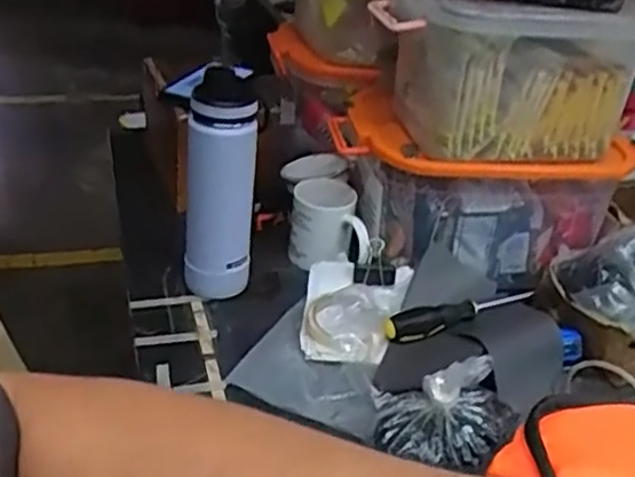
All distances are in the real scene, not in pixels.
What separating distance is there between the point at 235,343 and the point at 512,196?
35.9 centimetres

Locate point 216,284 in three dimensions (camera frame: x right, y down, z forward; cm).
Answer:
(-11.8, 5.3, 86.3)

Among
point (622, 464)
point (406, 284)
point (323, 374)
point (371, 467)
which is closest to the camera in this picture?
point (371, 467)

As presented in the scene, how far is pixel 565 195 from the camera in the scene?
875mm

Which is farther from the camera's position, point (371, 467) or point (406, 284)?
point (406, 284)

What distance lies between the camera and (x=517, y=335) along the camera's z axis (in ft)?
2.606

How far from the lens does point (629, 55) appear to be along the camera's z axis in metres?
0.776

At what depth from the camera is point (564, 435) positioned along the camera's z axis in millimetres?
416

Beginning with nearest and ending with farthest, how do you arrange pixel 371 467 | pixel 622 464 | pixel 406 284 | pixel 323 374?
pixel 371 467, pixel 622 464, pixel 323 374, pixel 406 284

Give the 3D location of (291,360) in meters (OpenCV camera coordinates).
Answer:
(-0.028, 0.128, 0.774)

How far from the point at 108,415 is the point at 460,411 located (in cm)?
43.1

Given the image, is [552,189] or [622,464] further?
[552,189]

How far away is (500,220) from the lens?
2.831 ft

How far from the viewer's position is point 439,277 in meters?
0.880

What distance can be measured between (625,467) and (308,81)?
75.4 centimetres

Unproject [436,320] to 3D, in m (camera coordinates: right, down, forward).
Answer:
(0.131, 0.091, 0.805)

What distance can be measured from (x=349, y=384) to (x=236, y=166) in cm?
25.6

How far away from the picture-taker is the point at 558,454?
1.323ft

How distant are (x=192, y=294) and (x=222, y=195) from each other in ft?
0.434

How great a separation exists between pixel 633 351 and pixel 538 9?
37.2 centimetres

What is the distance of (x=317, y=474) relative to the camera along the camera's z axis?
0.958ft

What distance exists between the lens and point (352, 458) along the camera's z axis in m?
0.296

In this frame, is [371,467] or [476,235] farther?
[476,235]
